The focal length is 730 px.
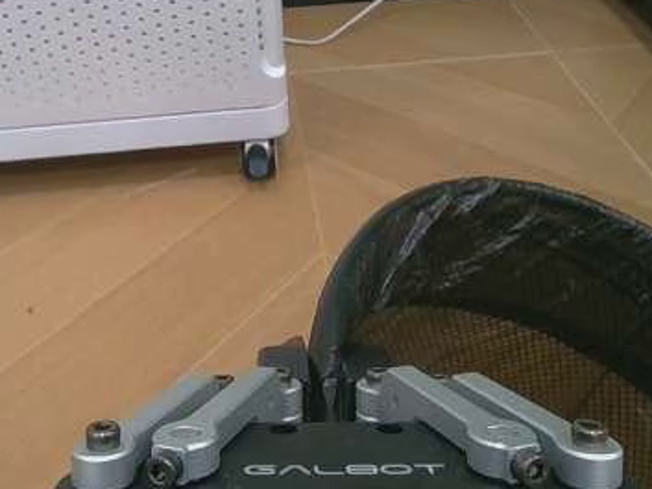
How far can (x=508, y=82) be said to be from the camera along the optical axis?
1.057m

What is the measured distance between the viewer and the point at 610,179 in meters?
0.881

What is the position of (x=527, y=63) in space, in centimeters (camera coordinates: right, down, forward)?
(30.3, -27.3, 109.9)

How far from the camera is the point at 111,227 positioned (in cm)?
82.4

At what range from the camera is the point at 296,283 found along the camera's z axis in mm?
756

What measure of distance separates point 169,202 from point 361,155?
0.248 meters

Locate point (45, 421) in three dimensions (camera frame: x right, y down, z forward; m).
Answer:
(-0.245, 0.154, 0.632)

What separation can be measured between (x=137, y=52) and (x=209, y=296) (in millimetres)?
270

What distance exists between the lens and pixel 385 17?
4.015 feet

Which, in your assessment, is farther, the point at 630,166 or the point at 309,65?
the point at 309,65

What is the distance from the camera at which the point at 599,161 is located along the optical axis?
2.984 ft

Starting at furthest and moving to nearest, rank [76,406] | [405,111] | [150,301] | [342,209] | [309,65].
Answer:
[309,65], [405,111], [342,209], [150,301], [76,406]

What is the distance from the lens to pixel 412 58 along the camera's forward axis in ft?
3.660

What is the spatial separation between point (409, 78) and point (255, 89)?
1.108ft

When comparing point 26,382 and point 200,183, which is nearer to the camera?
point 26,382

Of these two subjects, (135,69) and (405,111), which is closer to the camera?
(135,69)

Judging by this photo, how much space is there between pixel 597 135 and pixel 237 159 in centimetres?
46.5

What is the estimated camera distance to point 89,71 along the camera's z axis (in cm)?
76.4

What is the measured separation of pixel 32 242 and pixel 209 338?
26.0 centimetres

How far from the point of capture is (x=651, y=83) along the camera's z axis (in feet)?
3.427

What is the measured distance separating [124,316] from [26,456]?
6.47 inches

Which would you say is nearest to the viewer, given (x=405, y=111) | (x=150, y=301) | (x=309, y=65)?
(x=150, y=301)

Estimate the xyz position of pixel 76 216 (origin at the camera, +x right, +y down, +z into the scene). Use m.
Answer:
(-0.292, -0.032, 0.838)
